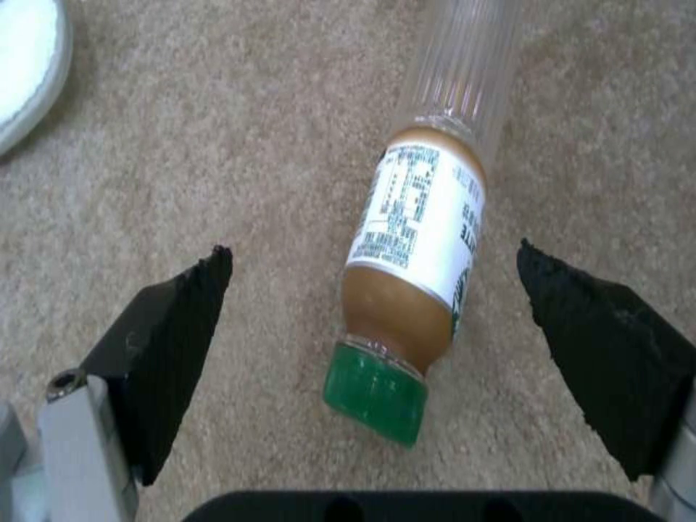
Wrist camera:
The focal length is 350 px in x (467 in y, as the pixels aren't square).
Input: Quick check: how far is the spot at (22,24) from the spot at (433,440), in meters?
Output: 0.309 m
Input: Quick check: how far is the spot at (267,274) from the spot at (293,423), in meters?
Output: 0.061 m
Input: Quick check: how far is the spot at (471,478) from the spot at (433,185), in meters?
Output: 0.098 m
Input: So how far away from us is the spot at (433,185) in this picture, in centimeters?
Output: 14.1 cm
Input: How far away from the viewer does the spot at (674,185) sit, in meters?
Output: 0.187 m
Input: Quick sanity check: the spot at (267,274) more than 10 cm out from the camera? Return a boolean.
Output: true
